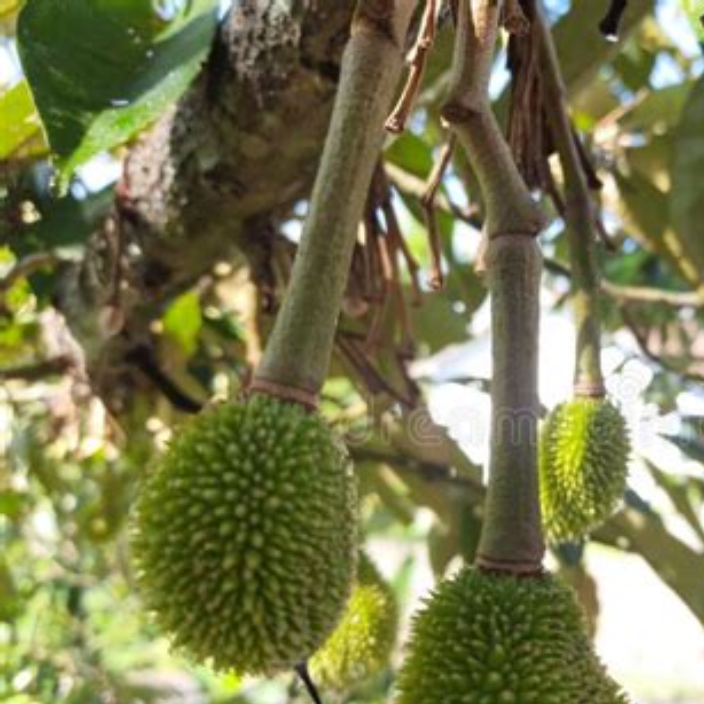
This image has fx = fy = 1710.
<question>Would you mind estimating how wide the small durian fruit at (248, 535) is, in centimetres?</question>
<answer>Probably around 6.9 centimetres.</answer>
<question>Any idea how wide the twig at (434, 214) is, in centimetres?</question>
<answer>Looks like 0.4 centimetres.</answer>
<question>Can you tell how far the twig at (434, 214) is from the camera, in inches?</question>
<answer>It's about 21.0 inches away.</answer>
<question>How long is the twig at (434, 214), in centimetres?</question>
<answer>close to 4.6 centimetres</answer>
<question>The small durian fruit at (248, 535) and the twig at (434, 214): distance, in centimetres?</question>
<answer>My estimate is 14.9 centimetres.</answer>
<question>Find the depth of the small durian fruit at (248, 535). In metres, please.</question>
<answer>Maybe 0.423 metres.</answer>
